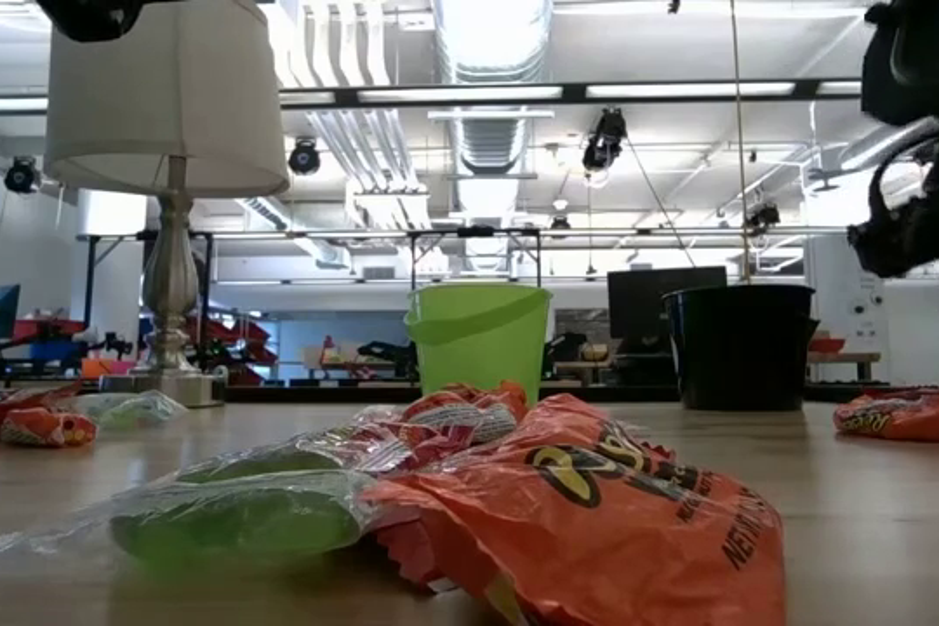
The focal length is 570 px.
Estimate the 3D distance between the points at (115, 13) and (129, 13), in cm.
0.9
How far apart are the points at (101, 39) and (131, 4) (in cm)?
3.9
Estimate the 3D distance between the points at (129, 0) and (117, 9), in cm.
1.8
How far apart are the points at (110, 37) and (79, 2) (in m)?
0.028
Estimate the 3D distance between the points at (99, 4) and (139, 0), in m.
0.029
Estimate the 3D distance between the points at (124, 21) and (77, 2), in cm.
4.0
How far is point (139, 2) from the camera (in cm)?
42.8
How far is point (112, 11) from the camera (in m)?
0.415
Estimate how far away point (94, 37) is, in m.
0.405
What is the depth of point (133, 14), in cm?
42.4
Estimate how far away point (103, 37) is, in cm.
40.3
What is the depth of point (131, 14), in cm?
42.1
